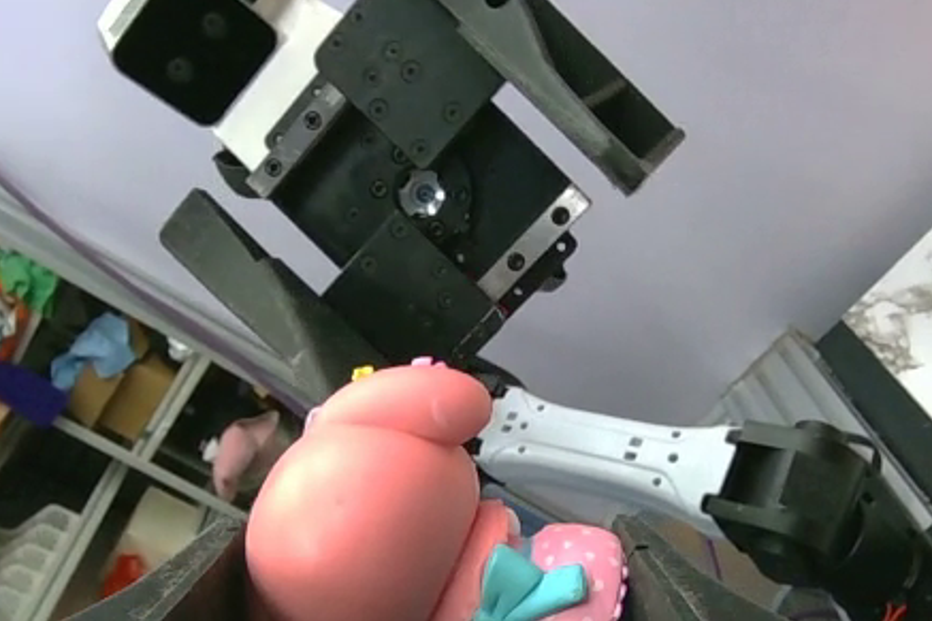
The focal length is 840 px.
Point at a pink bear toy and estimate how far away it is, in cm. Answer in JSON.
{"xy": [380, 553], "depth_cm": 11.7}
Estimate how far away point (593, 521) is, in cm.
87.5
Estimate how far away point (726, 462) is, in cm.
50.5
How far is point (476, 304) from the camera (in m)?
0.266
